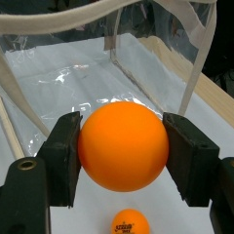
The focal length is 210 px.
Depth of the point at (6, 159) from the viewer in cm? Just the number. 26.8
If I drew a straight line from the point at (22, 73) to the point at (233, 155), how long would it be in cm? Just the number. 38.0
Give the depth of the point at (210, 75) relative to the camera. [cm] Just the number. 155.3
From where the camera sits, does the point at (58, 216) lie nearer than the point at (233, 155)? yes
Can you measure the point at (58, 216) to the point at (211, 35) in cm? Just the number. 25.5
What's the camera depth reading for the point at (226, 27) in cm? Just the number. 135.4
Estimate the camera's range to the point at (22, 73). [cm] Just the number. 37.4
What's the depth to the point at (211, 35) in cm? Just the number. 22.0
